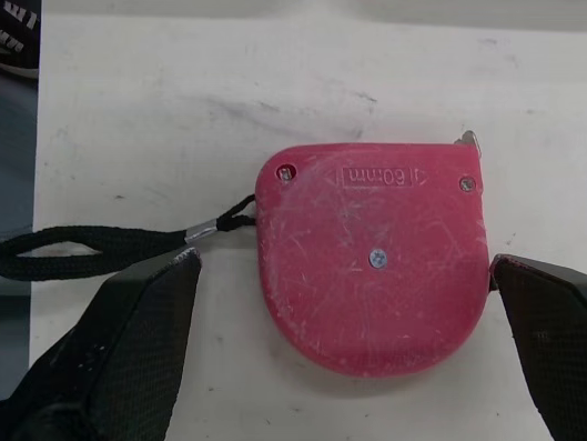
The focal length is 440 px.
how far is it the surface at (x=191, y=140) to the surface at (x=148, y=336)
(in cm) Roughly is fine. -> 6 centimetres
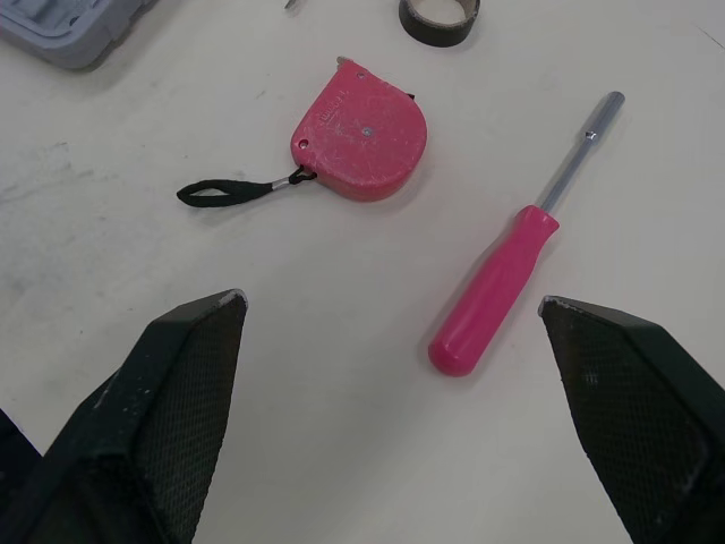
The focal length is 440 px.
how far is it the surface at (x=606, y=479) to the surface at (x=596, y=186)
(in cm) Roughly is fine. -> 18 centimetres
